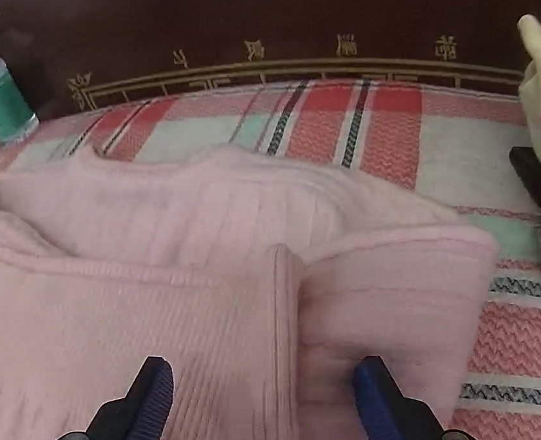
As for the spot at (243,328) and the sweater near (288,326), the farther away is the spot at (243,328).
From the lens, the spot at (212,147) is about 0.256 meters away.
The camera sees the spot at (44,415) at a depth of 0.148 meters.
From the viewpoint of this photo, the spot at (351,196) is 0.196 meters away.
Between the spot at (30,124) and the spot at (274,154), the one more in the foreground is the spot at (274,154).
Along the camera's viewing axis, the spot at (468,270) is 0.129 meters out.
